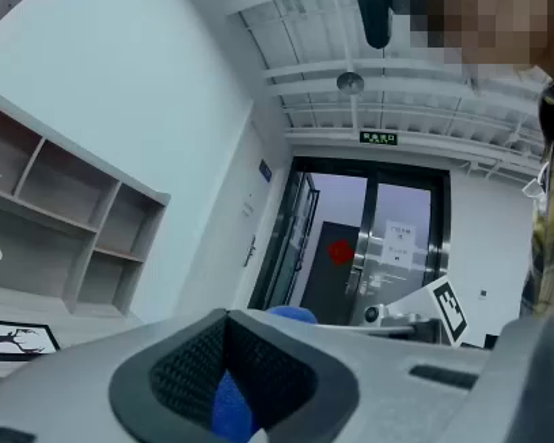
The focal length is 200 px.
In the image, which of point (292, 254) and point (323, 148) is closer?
point (323, 148)

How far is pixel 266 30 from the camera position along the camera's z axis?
1.387m

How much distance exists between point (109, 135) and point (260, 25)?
1.597 metres

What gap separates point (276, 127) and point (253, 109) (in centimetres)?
50.7

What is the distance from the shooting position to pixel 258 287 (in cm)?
245.0

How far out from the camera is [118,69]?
584mm

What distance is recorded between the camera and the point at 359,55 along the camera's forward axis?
1453 millimetres

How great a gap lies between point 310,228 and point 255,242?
108.3 cm

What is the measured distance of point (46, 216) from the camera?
0.441m

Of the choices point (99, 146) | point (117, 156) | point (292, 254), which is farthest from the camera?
point (292, 254)

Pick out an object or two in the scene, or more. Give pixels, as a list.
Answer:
- cloth (230,411)

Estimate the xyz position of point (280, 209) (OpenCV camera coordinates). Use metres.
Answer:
(0.045, -0.146, 2.623)

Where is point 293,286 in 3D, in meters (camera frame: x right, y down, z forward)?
(0.264, 0.941, 2.993)

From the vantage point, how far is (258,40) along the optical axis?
148.2cm

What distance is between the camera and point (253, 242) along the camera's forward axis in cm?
214.0

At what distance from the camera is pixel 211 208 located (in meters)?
1.333

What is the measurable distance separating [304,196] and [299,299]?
147.0 cm

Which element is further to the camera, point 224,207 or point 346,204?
point 346,204
